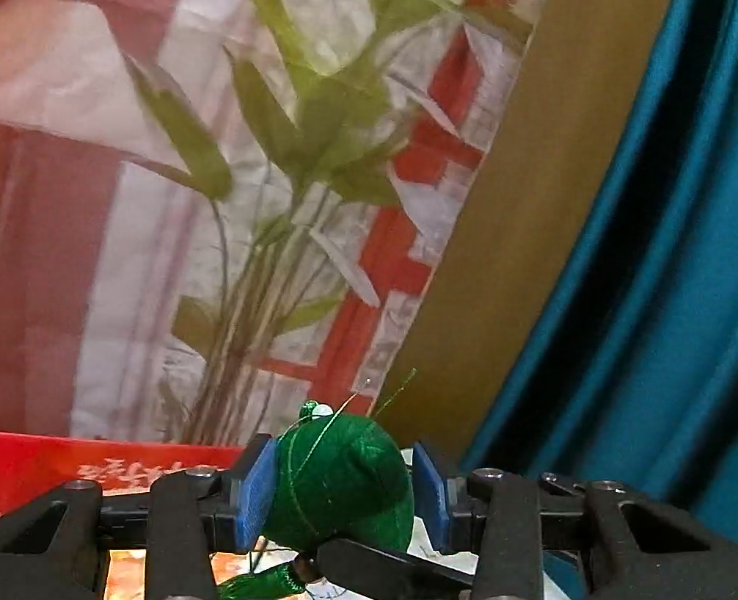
### How much farther into the scene does the surface at 636,31 lie than the surface at 730,463?
0.15 m

### Estimate the true distance between the surface at 248,130 and the surface at 655,276.
0.58 m

### Tell me how far into the scene the surface at 346,561 sits, measured from the camera.
0.14 m

### Compared with the surface at 248,130, is the surface at 461,434 closer to the camera? Answer yes or no.
no

### Give the depth of the surface at 655,276 relative to the camera.
0.71 m

### Depth estimate for the surface at 49,476, please.
0.36 m

